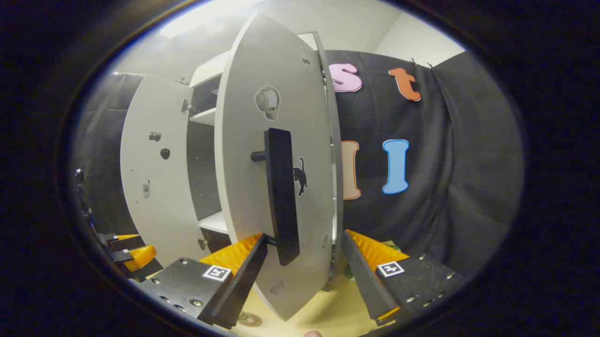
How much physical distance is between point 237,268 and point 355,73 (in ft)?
2.840

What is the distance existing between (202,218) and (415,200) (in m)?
0.989

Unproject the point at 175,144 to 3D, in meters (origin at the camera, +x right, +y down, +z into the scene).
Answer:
(-0.401, -0.102, 0.347)

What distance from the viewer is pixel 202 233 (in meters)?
0.430

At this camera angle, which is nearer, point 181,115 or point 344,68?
point 181,115

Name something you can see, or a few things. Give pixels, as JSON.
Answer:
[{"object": "coaster", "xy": [249, 319]}]

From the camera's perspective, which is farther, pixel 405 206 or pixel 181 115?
pixel 405 206

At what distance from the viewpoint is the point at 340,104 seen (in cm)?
61.0

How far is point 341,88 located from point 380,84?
21.3cm

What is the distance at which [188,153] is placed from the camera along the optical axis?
42.2 centimetres

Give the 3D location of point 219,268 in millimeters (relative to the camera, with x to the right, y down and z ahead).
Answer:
(-52, 71, 66)

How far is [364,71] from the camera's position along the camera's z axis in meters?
0.546

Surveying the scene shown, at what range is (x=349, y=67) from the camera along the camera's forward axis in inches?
21.78

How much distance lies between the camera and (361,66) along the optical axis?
21.29 inches

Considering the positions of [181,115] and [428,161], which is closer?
[181,115]

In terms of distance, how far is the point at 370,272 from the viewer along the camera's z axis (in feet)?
0.221

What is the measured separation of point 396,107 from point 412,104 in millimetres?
118

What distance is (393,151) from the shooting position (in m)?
0.599
